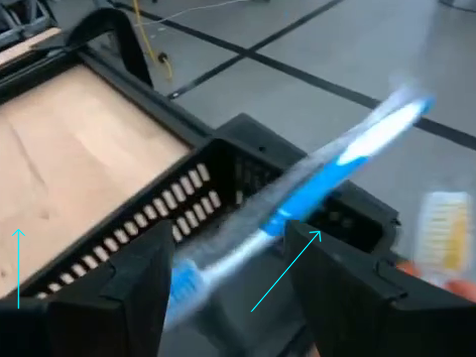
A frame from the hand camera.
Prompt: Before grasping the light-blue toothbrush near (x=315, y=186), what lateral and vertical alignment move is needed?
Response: Shift 43 millimeters right and 0 millimeters up.

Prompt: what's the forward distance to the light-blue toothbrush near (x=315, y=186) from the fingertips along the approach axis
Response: 41 millimeters forward.

